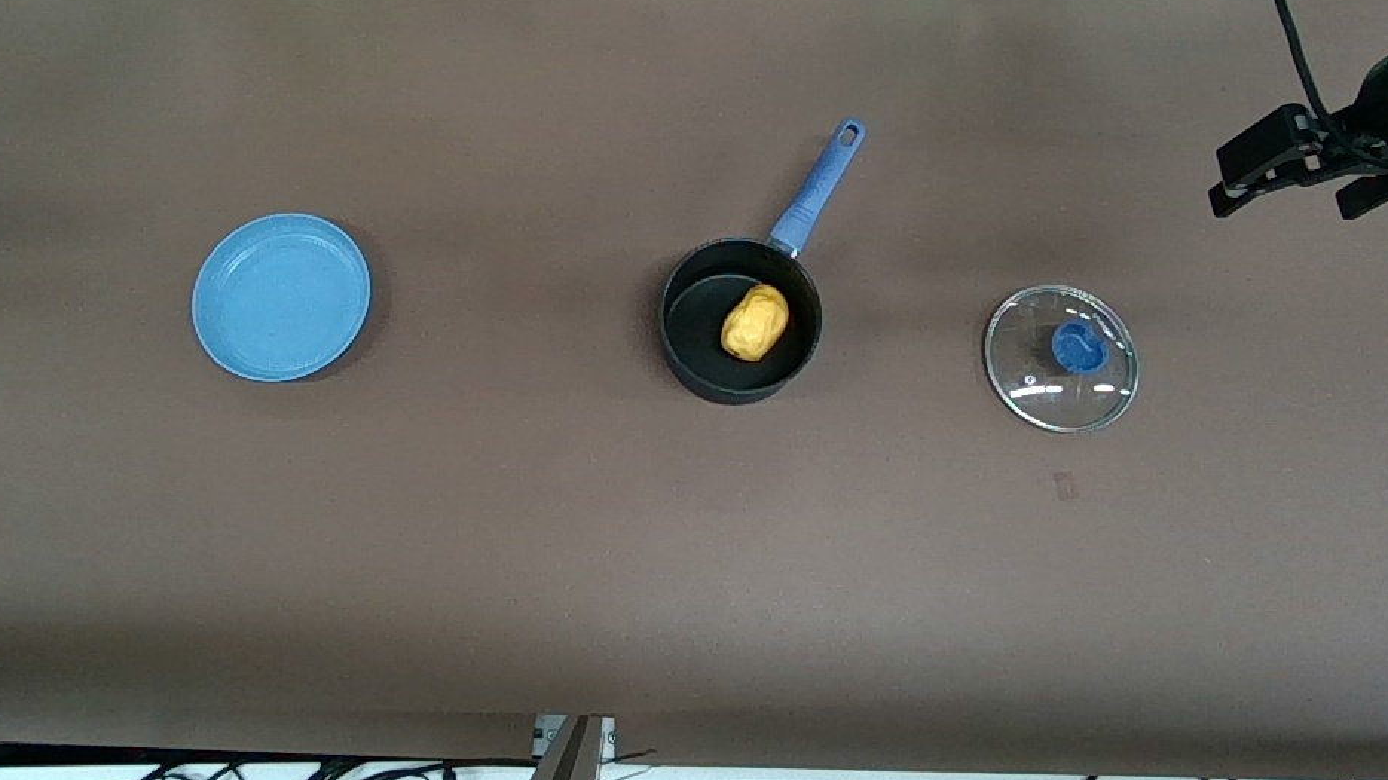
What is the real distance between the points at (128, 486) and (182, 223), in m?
0.31
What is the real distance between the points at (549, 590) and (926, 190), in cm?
63.5
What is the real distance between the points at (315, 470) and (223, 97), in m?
0.48
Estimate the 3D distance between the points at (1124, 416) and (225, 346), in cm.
99.6
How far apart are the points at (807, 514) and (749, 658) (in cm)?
15.9
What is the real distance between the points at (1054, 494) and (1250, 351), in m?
0.29
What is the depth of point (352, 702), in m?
0.97
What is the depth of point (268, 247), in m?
1.12
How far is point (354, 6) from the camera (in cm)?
123.6
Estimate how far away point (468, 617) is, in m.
1.00
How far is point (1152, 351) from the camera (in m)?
1.09
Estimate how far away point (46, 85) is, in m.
1.20
